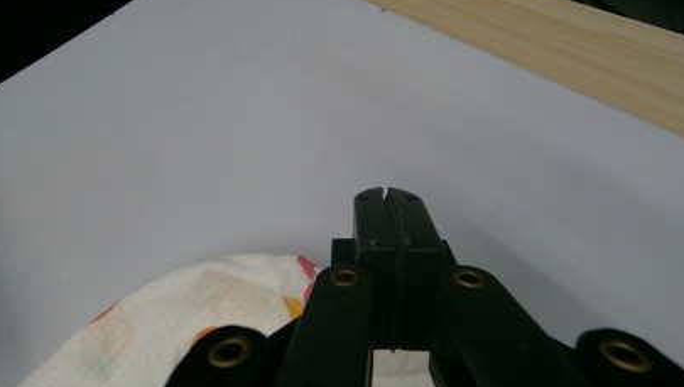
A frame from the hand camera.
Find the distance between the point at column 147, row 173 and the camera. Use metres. ~0.215 m
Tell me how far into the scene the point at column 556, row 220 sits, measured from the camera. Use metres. ~0.156 m
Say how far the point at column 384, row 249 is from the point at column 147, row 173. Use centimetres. ~18.4 cm
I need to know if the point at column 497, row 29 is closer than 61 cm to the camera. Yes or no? yes
